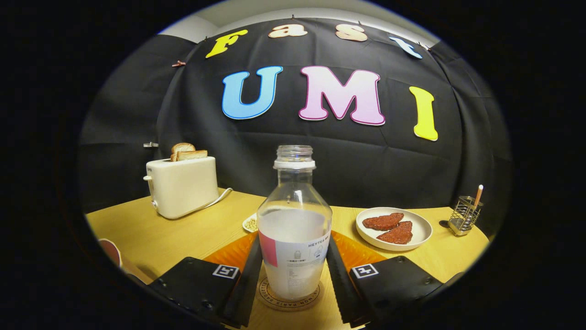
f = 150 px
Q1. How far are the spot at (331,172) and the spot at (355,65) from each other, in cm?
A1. 55.8 cm.

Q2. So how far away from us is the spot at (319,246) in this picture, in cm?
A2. 9.9 cm.

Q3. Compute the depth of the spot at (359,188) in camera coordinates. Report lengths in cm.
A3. 54.2 cm.

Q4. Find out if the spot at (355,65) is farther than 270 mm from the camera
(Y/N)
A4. Y.

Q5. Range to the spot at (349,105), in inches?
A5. 19.6 in.

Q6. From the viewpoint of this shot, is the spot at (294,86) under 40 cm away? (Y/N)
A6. N.

